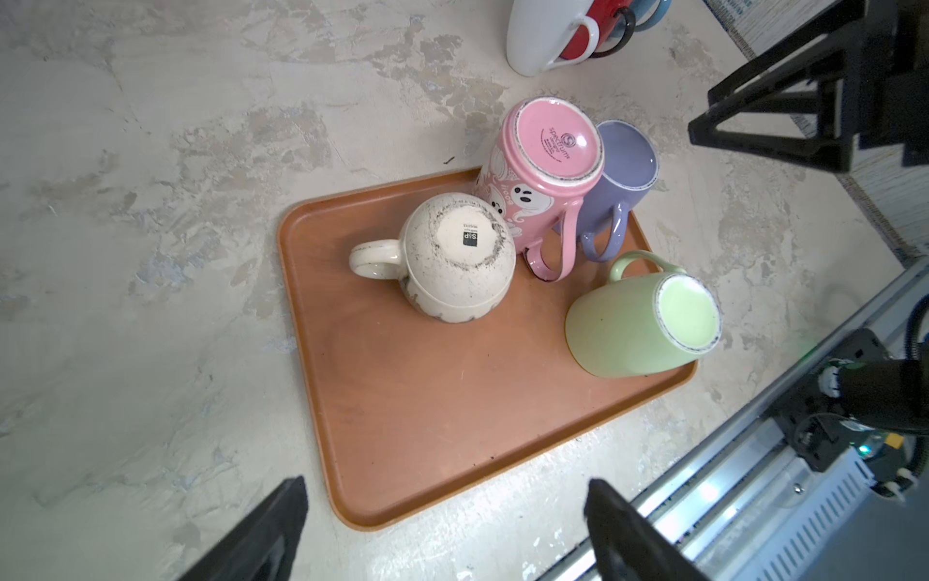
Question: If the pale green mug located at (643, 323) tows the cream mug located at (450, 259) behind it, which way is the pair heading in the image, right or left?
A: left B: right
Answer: B: right

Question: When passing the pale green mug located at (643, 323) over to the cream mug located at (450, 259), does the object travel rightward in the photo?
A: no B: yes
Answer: A: no

